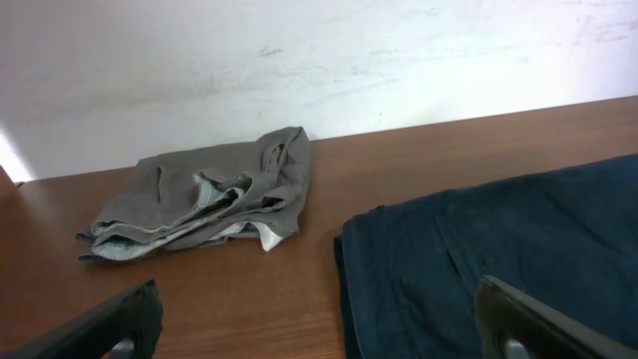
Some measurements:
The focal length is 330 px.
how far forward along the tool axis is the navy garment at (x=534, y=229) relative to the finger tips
197 mm

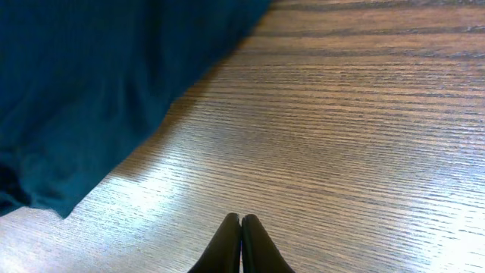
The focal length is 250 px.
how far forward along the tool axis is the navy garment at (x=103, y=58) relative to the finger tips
84 mm

